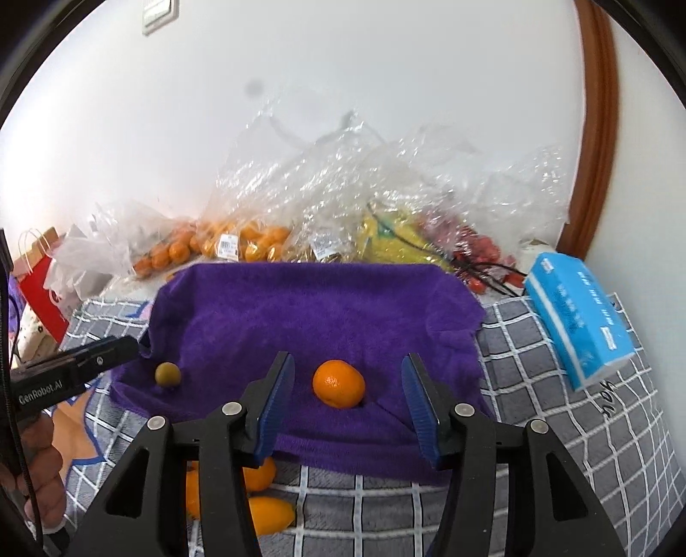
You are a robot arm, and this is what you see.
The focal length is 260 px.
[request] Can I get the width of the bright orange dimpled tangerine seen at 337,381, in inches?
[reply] 1.6
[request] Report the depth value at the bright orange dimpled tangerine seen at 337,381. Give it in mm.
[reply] 189
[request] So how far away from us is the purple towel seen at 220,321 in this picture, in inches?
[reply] 11.3
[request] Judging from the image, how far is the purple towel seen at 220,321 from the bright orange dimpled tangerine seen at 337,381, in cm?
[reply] 17.7
